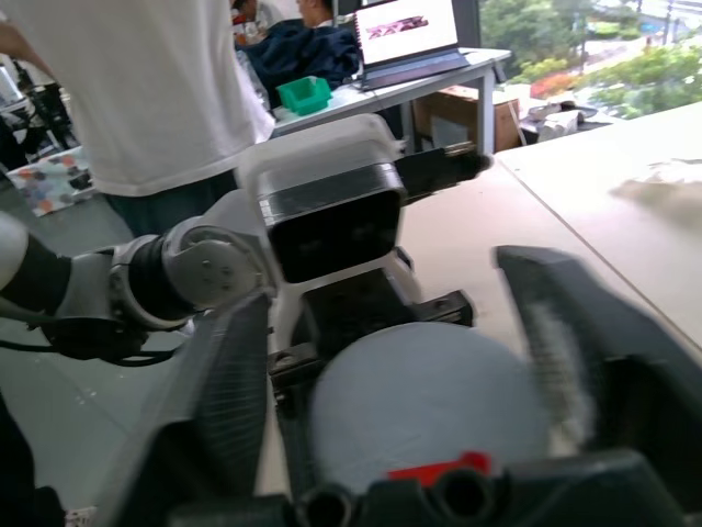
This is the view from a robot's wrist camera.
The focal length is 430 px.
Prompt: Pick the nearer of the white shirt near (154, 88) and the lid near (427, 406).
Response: the lid

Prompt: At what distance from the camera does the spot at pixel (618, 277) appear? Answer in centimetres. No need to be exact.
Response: 37 cm

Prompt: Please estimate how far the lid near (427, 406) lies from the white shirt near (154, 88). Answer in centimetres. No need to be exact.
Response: 98 cm

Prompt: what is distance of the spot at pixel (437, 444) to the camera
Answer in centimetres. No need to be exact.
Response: 8 cm

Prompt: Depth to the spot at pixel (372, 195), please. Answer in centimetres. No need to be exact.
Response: 12 cm

